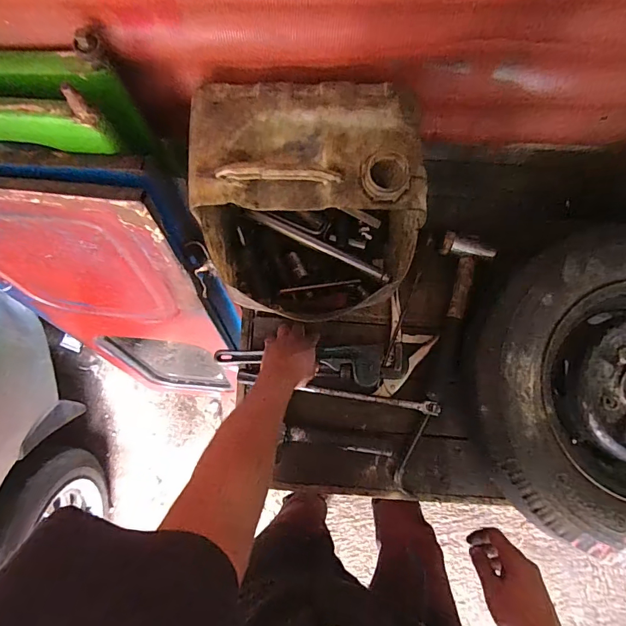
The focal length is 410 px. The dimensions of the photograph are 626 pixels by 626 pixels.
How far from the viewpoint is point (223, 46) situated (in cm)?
45.4

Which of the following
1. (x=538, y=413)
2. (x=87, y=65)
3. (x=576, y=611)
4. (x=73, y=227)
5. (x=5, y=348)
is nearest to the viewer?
(x=87, y=65)

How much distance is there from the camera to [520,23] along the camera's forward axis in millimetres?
466

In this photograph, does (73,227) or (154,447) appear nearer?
(73,227)

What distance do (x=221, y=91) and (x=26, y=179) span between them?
0.236 metres

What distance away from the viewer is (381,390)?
0.729m

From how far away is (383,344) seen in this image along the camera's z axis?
722mm

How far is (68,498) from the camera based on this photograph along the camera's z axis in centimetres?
117.3

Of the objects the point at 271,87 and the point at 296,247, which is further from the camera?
the point at 296,247

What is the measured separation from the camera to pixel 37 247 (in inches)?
22.03

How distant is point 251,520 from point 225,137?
0.410 m

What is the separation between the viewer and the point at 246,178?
0.468 meters

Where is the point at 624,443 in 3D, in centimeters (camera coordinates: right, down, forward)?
(46.5, 19.6, 60.7)

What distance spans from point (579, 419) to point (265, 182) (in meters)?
0.577

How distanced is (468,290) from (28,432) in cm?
109.4

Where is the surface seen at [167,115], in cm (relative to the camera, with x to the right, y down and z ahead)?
(-18.9, -25.7, 52.9)

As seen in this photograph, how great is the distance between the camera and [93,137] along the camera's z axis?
425mm

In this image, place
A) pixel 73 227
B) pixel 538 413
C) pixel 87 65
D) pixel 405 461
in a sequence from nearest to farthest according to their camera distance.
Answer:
pixel 87 65, pixel 73 227, pixel 538 413, pixel 405 461

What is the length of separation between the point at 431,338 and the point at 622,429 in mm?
306

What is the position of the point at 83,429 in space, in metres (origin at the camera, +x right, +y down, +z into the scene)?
(-0.785, 0.399, 1.389)

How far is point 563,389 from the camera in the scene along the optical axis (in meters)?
0.637

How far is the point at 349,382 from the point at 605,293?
0.422 meters

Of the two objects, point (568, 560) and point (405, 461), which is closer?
point (405, 461)
